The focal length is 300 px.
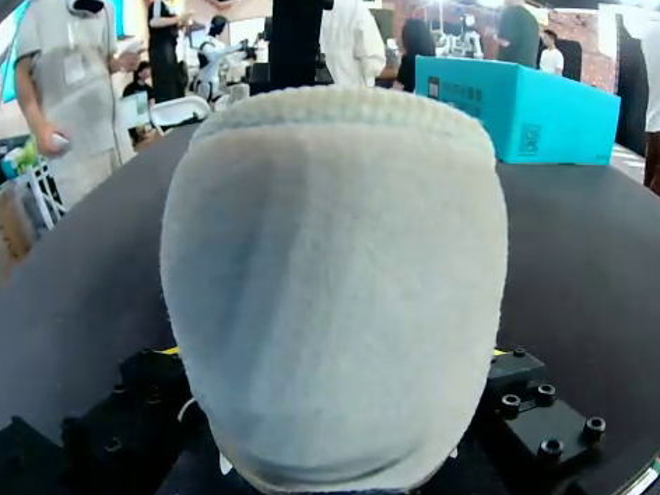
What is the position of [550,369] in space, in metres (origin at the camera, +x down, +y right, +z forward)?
(0.066, 0.114, 0.112)

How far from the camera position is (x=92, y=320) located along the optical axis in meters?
0.153

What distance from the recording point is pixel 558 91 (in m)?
0.277

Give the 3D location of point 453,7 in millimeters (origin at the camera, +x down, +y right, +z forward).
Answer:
(-3888, 2029, 3300)

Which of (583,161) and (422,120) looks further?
(583,161)

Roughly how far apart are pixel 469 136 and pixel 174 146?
624mm

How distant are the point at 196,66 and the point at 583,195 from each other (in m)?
3.424

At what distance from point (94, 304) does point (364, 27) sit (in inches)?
62.15

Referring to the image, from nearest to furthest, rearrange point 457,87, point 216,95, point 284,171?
point 284,171, point 457,87, point 216,95

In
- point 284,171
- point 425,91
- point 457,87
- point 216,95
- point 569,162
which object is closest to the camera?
point 284,171

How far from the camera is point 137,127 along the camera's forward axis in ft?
6.927

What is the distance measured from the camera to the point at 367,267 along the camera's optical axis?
44 millimetres

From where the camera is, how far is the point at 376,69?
54.67 inches

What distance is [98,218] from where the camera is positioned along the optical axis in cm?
28.3

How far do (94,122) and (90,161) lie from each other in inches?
4.94

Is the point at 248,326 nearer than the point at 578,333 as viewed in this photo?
Yes

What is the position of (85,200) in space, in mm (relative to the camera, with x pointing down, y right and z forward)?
(-66, -383, 340)

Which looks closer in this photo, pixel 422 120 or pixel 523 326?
pixel 422 120

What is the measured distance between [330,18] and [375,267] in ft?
5.307

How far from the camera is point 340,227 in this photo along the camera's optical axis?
4.3 cm

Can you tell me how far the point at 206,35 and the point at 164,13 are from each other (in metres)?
0.814

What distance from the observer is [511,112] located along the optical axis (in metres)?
0.306

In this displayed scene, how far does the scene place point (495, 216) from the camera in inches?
1.91
